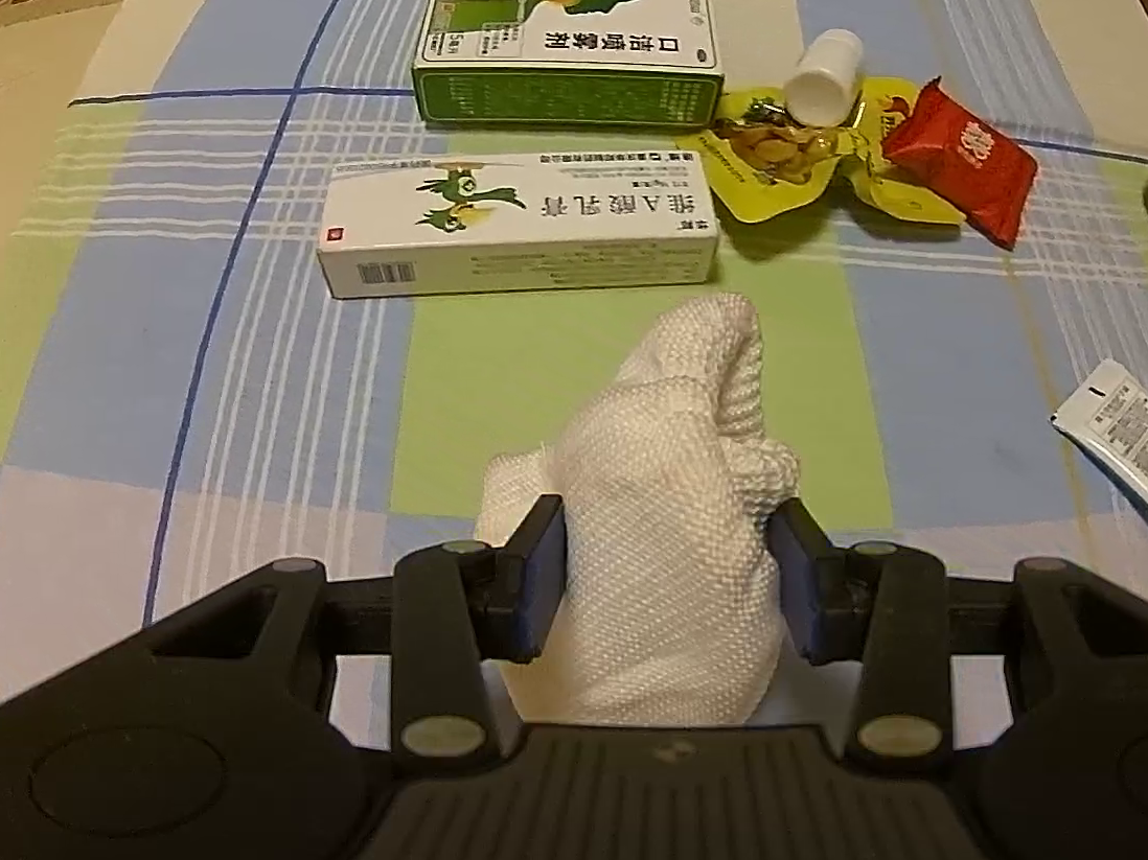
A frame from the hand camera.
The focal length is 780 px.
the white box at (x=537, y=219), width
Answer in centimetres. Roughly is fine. 4 centimetres
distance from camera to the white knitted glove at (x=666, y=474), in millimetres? 129 millimetres
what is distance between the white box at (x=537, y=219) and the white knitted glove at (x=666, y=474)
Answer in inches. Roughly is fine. 5 inches
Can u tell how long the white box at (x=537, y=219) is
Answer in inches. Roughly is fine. 5 inches
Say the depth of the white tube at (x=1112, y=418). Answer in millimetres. 252 millimetres
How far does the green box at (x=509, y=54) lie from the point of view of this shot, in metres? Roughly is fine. 0.27 metres
